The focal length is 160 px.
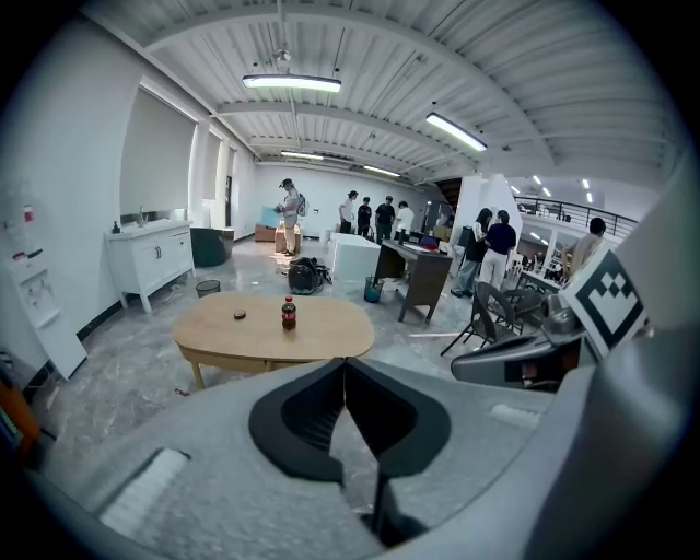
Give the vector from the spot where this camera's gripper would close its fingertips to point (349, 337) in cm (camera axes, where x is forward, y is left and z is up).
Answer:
(62.1, -0.7, -22.3)

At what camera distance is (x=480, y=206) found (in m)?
3.07

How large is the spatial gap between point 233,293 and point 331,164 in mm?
5461

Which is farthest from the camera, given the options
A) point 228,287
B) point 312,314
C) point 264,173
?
point 264,173

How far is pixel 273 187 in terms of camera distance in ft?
16.12

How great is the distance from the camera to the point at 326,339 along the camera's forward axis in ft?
2.28

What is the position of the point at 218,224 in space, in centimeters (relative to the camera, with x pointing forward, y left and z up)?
(329.2, 306.5, 126.3)

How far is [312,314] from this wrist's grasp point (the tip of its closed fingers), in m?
0.78

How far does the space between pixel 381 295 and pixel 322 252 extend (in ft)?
8.27

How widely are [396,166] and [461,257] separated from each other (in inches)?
127.34

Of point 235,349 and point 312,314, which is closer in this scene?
point 235,349

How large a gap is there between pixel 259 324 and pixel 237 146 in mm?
5061

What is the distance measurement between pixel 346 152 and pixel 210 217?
3866 millimetres

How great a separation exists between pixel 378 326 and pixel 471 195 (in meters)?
4.28

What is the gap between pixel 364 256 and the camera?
8.382ft

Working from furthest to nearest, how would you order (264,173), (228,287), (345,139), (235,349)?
(264,173) > (345,139) > (228,287) > (235,349)

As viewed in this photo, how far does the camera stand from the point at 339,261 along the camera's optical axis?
100.63 inches

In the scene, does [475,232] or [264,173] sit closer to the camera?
[475,232]

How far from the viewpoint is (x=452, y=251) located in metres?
3.47

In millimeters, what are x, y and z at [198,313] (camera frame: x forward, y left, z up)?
(666, 749, -184)

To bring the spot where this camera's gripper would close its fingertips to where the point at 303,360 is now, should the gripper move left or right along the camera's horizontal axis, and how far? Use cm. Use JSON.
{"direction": "left", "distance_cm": 16.9}

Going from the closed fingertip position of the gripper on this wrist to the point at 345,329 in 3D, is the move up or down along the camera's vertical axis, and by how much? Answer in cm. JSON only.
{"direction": "down", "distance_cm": 20.2}

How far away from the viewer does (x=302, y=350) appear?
2.022ft

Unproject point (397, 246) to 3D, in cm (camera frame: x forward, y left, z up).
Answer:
(178.5, -57.5, 34.4)

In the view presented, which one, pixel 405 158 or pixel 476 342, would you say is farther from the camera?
pixel 405 158

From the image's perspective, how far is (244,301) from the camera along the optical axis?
0.85m

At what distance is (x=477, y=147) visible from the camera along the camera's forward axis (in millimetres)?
1835
